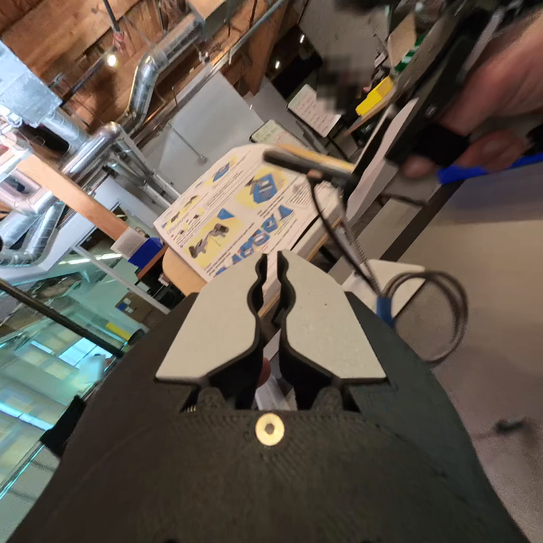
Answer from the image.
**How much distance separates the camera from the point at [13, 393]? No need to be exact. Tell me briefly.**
Looking through the camera, the point at [13, 393] is about 451 cm away.

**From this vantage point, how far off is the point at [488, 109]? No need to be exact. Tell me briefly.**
The estimated depth of the point at [488, 109] from the camera is 15 cm.

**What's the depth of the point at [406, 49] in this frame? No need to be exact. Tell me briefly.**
Measured from the camera, the point at [406, 49] is 200 cm away.

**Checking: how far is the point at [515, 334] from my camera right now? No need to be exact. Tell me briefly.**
Relative to the camera, the point at [515, 334] sits at a depth of 22 cm.

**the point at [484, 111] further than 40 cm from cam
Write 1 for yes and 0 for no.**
0

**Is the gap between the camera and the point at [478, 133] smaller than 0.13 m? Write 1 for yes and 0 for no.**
0

